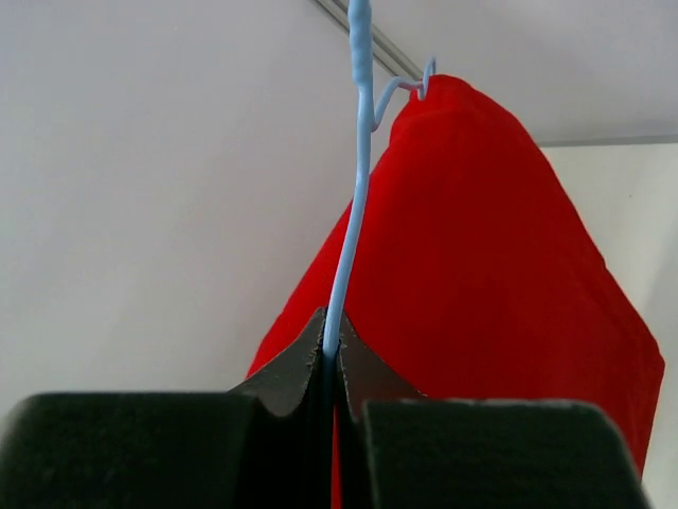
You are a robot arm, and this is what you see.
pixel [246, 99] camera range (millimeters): 634
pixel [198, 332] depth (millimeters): 673
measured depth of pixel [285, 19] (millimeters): 637
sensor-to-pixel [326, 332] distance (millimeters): 118
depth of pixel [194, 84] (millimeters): 597
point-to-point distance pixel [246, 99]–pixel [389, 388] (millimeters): 634
